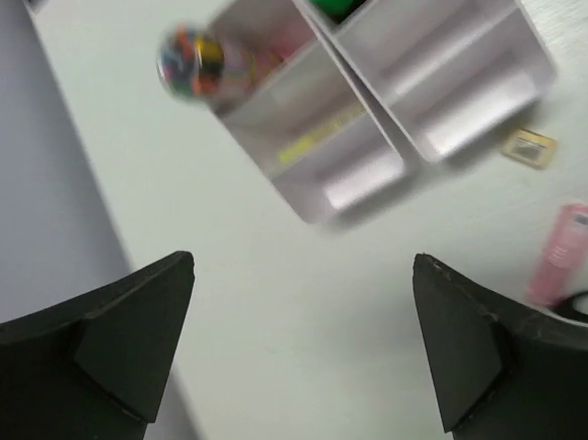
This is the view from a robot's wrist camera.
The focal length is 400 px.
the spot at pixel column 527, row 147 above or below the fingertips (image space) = above
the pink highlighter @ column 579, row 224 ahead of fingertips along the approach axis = 9.9 cm
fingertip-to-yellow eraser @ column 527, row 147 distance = 23.4 cm
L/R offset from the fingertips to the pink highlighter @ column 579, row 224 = right 20.0 cm
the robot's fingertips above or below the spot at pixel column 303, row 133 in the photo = below
